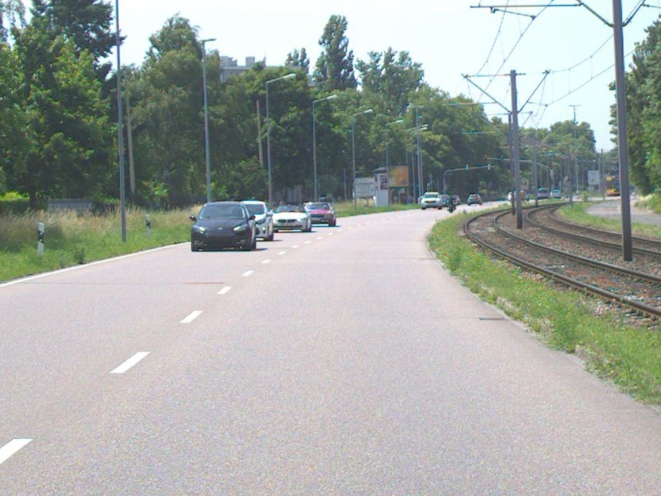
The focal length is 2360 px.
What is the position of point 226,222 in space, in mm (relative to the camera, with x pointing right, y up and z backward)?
(-3105, 749, -70893)

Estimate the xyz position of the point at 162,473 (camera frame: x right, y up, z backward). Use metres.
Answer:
(-0.92, -1.24, -13.03)

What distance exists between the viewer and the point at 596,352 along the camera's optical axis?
927 inches

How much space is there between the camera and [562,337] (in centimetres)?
2600

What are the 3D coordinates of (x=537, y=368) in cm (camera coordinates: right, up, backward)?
(189, -109, -2151)

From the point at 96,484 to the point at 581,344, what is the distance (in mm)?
12428

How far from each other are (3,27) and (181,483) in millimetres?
55323

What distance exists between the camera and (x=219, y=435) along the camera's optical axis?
50.3 ft

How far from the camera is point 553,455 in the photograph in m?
14.1

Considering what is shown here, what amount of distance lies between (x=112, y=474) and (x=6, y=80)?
5490 cm

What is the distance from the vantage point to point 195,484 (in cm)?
1255

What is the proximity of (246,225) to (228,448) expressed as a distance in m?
56.2

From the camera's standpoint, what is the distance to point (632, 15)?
54333 mm

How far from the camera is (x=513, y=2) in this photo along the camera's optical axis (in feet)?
178

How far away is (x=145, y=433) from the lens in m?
15.3

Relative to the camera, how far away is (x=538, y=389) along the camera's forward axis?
753 inches
